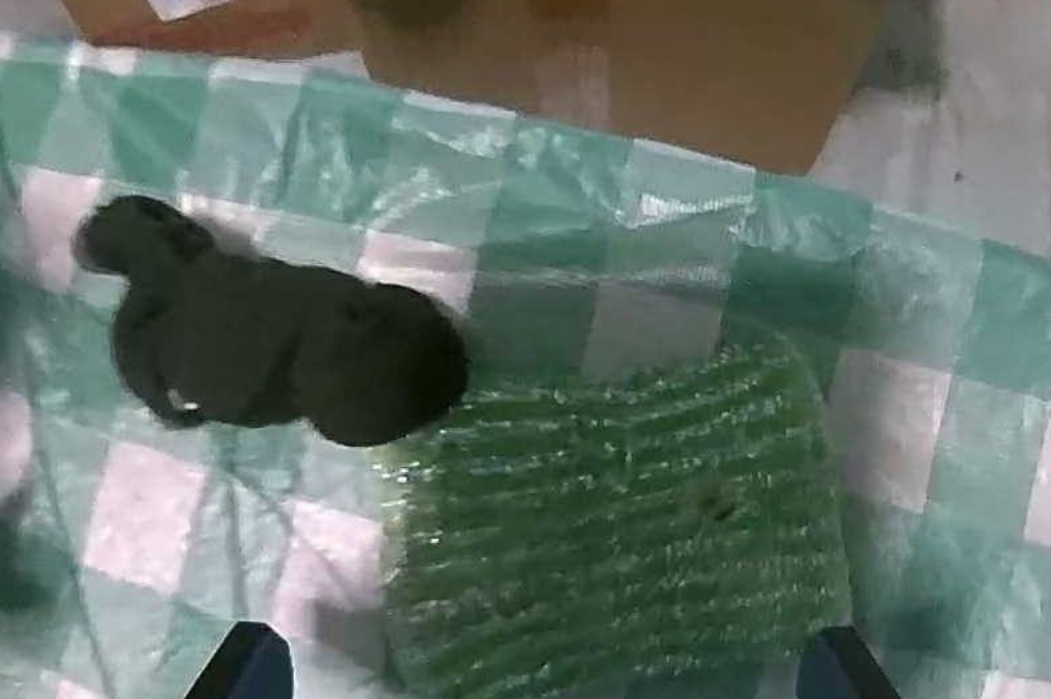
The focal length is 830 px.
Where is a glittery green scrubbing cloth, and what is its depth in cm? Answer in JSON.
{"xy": [576, 536], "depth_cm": 17.7}
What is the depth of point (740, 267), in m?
0.186
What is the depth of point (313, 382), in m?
0.167
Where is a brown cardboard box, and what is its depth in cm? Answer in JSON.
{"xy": [643, 2], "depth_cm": 40.7}
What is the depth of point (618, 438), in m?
0.178
